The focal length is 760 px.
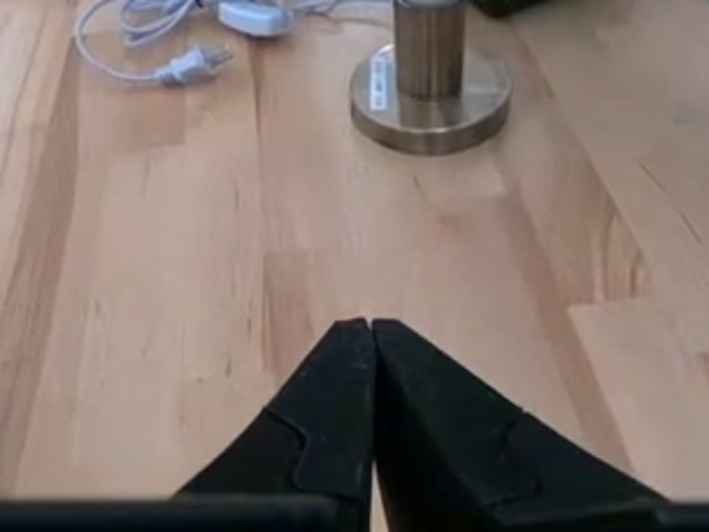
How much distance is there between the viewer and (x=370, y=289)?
14.83 inches

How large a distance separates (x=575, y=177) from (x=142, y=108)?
278 millimetres

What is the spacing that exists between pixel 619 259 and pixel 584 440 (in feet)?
0.339

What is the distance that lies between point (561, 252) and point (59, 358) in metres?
0.254

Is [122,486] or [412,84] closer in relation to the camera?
[122,486]

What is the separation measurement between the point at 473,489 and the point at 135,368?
1.033 feet

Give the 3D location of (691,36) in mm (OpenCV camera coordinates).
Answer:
(220, -152, 500)

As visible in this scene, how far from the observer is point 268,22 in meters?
0.521

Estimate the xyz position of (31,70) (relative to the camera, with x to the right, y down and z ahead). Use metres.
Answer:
(-0.239, -0.144, 0.534)

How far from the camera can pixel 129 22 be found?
0.557m

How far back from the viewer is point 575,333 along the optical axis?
35.1 centimetres

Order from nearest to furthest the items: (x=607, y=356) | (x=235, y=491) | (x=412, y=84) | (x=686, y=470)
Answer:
(x=235, y=491), (x=686, y=470), (x=607, y=356), (x=412, y=84)

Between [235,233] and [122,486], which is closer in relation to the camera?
[122,486]

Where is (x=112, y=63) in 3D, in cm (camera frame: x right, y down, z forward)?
(-17.6, -14.7, 52.8)

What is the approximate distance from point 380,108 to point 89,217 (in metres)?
0.183

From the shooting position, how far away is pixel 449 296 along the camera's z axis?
370mm

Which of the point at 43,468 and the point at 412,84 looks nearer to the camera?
the point at 43,468

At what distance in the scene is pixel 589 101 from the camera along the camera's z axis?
46.3 centimetres

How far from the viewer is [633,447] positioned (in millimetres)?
314

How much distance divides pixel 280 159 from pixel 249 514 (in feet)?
1.383

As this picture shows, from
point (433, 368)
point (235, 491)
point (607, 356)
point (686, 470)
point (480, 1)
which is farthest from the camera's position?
point (480, 1)

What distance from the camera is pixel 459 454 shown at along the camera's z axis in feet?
0.223

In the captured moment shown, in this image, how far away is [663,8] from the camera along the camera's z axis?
526 mm
